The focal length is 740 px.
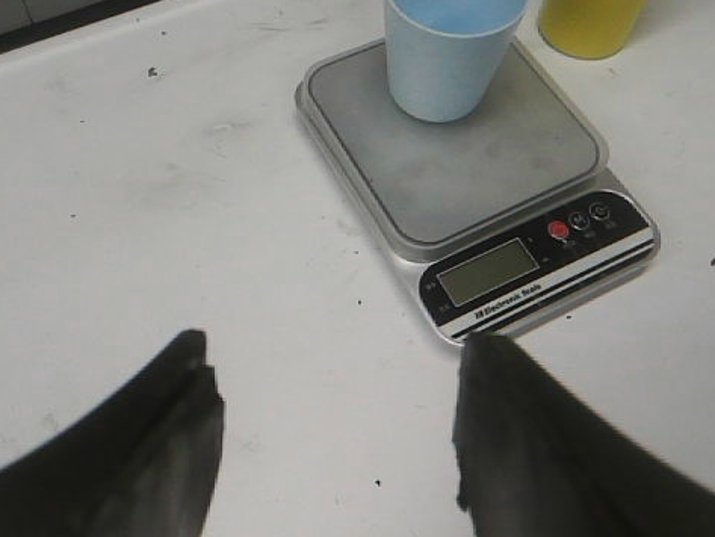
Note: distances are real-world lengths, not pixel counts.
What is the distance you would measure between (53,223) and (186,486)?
366mm

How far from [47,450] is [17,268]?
369 mm

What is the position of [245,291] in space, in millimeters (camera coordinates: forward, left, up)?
(417, 63, -13)

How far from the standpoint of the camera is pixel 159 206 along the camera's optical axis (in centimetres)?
44.0

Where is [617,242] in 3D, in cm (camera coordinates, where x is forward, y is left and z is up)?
(41.9, -14.6, 1.5)

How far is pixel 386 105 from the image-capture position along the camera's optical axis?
17.11 inches

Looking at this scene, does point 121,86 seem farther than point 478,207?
Yes

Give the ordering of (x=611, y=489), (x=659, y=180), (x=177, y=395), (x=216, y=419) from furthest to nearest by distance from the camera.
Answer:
(x=659, y=180), (x=216, y=419), (x=177, y=395), (x=611, y=489)

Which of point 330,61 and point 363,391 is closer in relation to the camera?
point 363,391

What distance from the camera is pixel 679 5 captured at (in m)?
0.539

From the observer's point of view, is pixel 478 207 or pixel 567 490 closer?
pixel 567 490

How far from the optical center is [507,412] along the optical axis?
0.337ft

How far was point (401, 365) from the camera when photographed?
1.317 feet

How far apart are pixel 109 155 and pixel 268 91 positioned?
11.0cm

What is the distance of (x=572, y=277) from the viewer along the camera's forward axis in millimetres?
407

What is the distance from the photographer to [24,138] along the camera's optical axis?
1.505 feet

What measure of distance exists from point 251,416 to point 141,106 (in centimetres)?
21.8

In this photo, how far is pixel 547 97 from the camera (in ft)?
1.461

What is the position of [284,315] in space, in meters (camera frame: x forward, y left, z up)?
(0.412, 0.040, -0.026)

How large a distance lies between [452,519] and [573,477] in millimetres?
303

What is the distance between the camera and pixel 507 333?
400mm

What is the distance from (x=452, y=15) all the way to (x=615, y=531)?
39.0 cm

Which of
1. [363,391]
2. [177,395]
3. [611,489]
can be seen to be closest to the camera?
[611,489]
